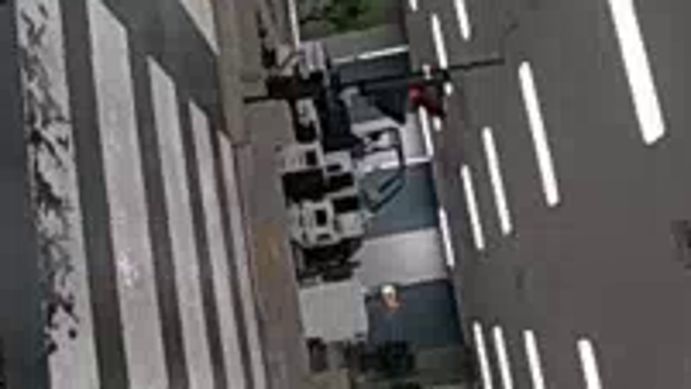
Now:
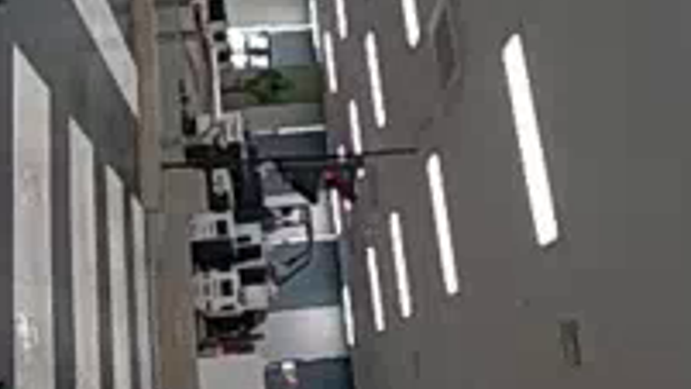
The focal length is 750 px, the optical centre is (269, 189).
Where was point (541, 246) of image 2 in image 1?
[647, 144]
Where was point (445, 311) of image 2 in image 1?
[547, 224]
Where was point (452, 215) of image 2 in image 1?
[548, 123]
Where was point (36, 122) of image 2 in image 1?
[116, 63]
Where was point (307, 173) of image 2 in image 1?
[393, 94]
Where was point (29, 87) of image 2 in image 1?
[106, 29]
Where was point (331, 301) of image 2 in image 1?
[427, 224]
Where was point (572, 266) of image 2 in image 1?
[682, 163]
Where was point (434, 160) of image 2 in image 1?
[525, 68]
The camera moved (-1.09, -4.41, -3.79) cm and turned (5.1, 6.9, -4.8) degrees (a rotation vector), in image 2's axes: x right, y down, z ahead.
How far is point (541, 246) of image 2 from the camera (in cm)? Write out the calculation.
Same point in image 1: (647, 144)
Lens distortion: small
Corrected for the turn = (647, 144) rotated by (-5.1, -6.9, 4.8) degrees = (539, 238)
Shift in y = 238 - 246 = -8 px, too small to triangulate
Estimated depth ≈ 443.8 cm
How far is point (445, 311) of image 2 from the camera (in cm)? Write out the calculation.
Same point in image 1: (547, 224)
Lens distortion: small
Corrected for the turn = (547, 224) rotated by (-5.1, -6.9, 4.8) degrees = (444, 308)
Shift in y = 308 - 311 = -3 px, too small to triangulate
Estimated depth ≈ 691.1 cm
